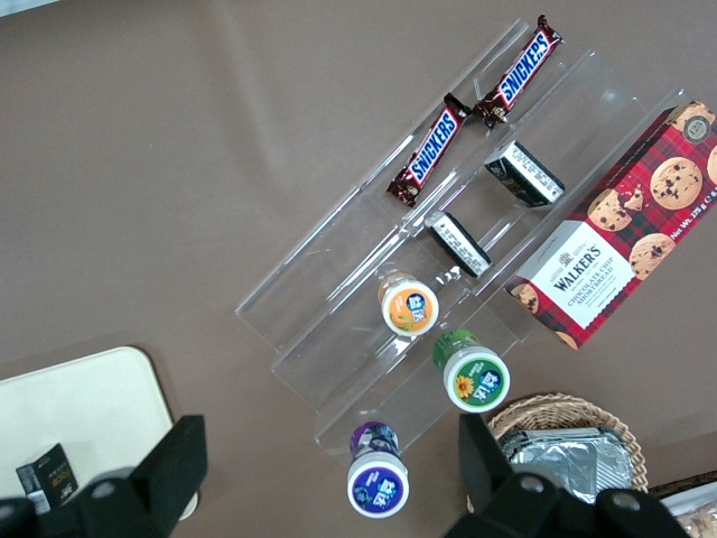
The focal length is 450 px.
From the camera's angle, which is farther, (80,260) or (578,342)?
(80,260)

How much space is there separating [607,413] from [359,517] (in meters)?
0.358

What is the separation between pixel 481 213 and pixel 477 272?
15.9 centimetres

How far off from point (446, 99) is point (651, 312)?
39.8cm

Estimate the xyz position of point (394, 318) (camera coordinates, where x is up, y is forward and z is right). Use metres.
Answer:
(-0.047, 0.395, 0.026)

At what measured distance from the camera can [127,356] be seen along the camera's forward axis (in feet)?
1.907

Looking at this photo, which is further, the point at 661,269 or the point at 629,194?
the point at 661,269

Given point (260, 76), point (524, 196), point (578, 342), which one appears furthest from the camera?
point (260, 76)

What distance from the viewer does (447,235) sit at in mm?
440

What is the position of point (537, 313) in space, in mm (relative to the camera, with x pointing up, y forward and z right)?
(-45, 424, 164)

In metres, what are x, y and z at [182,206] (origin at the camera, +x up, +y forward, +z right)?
(0.075, 0.567, -0.233)

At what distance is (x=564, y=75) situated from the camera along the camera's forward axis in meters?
0.564

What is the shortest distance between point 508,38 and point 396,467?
20.36 inches

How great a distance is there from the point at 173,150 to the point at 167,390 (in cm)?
31.3

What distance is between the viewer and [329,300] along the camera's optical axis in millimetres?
581

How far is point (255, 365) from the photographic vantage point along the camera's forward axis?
1.949 feet

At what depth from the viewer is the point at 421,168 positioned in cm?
51.2

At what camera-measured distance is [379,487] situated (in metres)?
0.404

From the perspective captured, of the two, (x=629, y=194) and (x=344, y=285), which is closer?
(x=629, y=194)

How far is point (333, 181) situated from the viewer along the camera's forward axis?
573mm

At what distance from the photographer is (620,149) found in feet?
1.795

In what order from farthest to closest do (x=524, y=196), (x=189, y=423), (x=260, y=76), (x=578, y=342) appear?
1. (x=260, y=76)
2. (x=524, y=196)
3. (x=578, y=342)
4. (x=189, y=423)

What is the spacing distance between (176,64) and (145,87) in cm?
4.8
